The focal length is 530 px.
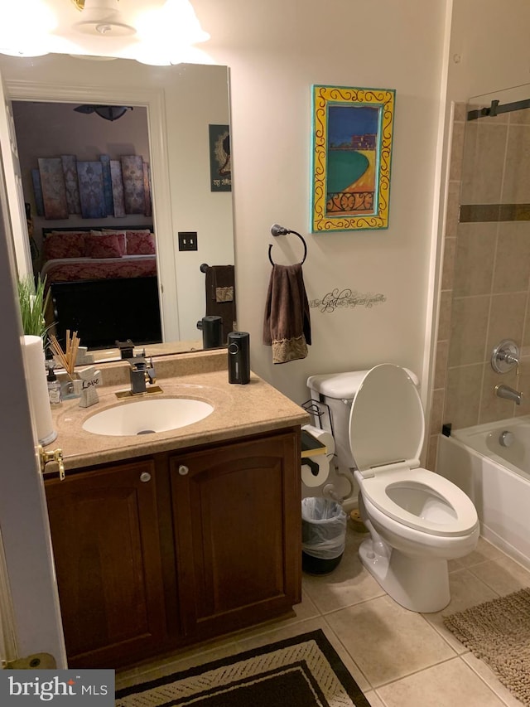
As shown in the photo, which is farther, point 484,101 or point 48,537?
point 484,101

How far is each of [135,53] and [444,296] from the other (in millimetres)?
1680

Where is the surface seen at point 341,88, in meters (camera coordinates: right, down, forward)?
(0.31, -1.07, 2.12)

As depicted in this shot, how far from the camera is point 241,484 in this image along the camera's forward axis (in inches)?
68.6

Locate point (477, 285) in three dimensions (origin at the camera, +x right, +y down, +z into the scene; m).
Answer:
(1.05, -0.33, 2.60)

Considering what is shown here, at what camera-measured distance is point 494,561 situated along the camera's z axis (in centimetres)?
235

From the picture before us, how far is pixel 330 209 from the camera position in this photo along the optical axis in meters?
2.24

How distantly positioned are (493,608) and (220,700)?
3.61ft

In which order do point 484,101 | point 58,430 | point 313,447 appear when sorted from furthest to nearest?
point 484,101 > point 313,447 > point 58,430

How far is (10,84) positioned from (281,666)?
213 cm

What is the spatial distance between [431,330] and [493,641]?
134cm

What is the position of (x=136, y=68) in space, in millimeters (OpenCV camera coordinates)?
(-450, -996, 1845)

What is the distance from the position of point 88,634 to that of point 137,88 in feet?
5.97

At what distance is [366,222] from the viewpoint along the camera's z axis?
7.60 ft

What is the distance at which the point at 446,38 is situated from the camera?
2.24 m

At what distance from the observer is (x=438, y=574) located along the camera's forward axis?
203cm

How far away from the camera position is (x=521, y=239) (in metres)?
2.55

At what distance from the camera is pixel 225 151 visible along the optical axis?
79.4 inches

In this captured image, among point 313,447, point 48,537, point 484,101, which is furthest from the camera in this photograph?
point 484,101

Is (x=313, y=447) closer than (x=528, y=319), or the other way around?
(x=313, y=447)

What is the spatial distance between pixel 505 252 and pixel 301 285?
1.12m

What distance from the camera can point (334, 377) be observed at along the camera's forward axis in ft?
7.73
